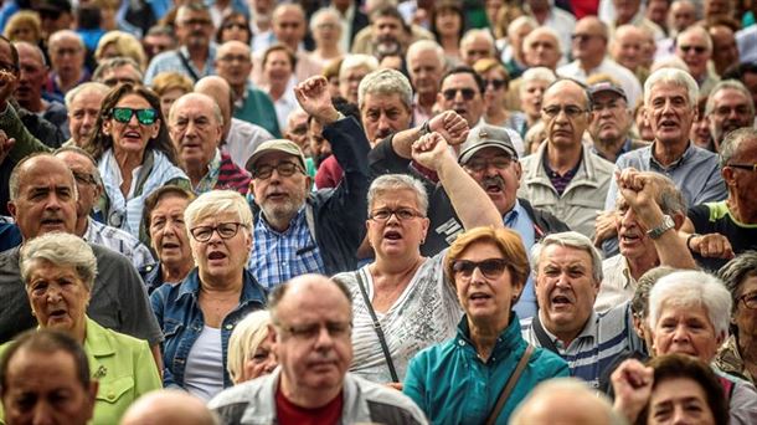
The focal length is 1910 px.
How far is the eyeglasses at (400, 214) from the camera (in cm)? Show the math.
Edges: (368, 217), (424, 216)
Physical size ≈ 27.5 cm
Size in the image = sqrt((424 - 368)^2 + (217 - 216)^2) = 56 px
Depth = focal length * physical size / size in the image = 1910 * 27.5 / 56 = 937.9 cm
